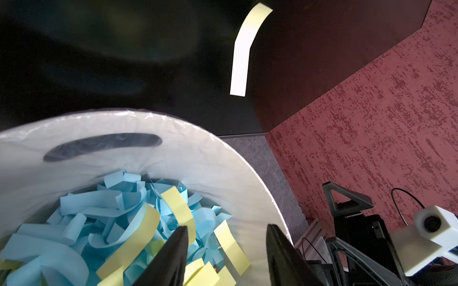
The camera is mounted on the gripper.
What horizontal-and-vertical displacement aligns the gripper with the bin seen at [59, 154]? Use a full sentence. Answer: The planar move that aligns the end effector with the bin is 130 millimeters left and 24 millimeters up.
the move, not forward, that aims the claw at the sticky note seen at [237, 257]? Use a full sentence. Answer: Relative to where the gripper currently aims, the sticky note seen at [237, 257] lies 13 millimeters right and 131 millimeters down.
How much approach distance remains between the fingertips and the sticky note seen at [237, 257]? Use a full sentence. Answer: The axial distance from the jaws to the sticky note seen at [237, 257] is 60 millimeters.
